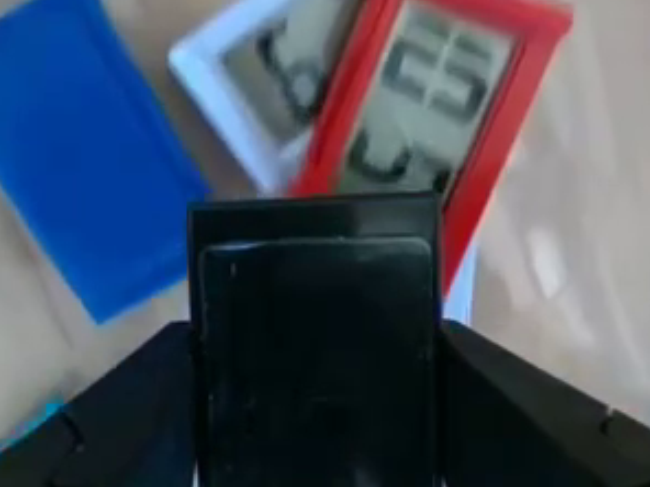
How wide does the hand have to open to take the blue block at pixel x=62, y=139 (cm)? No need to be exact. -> around 3 cm
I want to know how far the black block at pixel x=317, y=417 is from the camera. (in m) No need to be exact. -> around 0.10 m
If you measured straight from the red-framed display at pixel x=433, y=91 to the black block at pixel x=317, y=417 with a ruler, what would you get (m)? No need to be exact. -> around 0.06 m
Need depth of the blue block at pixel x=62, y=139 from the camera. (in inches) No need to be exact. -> around 6 in
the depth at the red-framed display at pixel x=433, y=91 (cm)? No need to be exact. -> around 13 cm
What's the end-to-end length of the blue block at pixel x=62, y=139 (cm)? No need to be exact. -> around 6 cm
